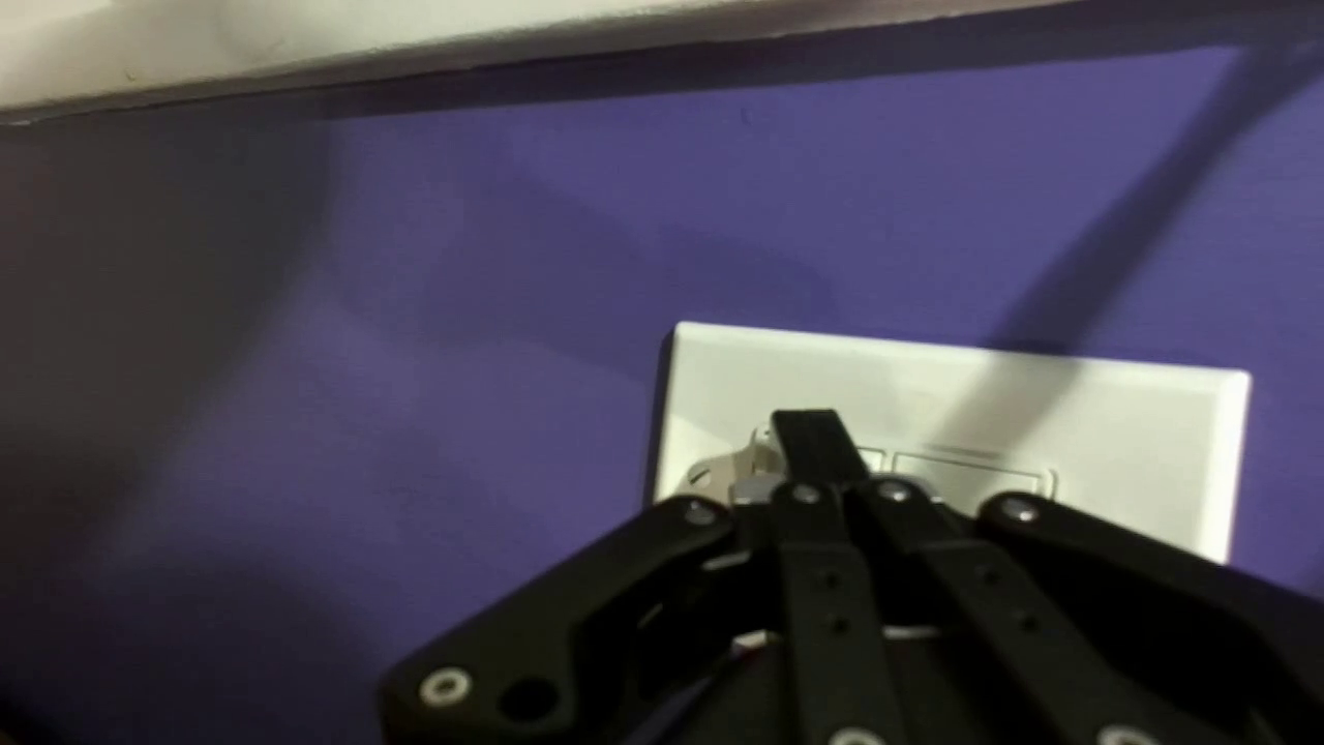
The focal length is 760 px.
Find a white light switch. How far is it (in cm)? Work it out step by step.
Pixel: (953, 408)
Edges: (658, 405), (1239, 467)
Apparent size = √((1239 − 658)² + (467 − 405)²) = 584 px
Real size ≈ 12.6 cm
Distance from the camera = focal length × real size / apparent size = 760 × 12.6 / 584 = 16.4 cm
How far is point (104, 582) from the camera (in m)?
0.35
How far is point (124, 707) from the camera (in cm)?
33.7
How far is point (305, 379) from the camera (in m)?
0.28
